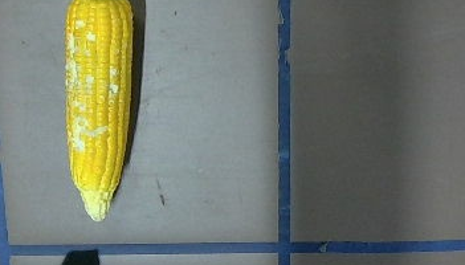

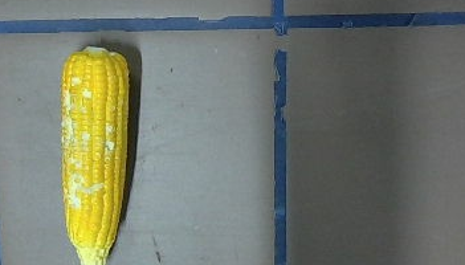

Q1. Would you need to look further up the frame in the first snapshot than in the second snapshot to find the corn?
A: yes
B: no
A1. A: yes

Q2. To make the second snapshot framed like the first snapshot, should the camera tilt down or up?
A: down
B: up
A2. A: down

